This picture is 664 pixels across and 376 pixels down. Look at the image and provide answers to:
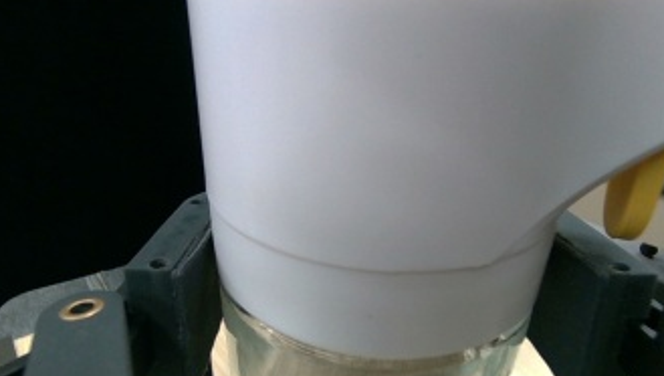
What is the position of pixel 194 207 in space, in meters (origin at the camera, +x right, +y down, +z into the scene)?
(-0.030, 0.004, 0.094)

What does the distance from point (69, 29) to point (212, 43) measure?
4.028 feet

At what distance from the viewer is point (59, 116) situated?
3.599ft

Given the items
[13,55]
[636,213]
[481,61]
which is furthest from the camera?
[13,55]

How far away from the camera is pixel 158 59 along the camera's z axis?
1.181m

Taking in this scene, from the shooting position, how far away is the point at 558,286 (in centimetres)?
8.3

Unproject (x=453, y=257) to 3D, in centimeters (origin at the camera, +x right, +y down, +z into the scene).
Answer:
(1.6, 0.9, 6.0)

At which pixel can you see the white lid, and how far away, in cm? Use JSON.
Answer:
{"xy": [422, 128], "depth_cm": 5.1}

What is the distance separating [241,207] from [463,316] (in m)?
0.037

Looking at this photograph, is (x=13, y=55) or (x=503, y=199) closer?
(x=503, y=199)

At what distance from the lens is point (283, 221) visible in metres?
0.060

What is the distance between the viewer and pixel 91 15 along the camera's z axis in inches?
41.92

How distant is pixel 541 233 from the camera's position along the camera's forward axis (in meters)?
0.065

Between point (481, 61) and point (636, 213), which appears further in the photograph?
point (636, 213)

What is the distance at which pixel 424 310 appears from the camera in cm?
6.3

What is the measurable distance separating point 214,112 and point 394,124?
0.027m

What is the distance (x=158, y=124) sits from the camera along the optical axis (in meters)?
1.243

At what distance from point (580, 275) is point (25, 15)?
1.254 metres
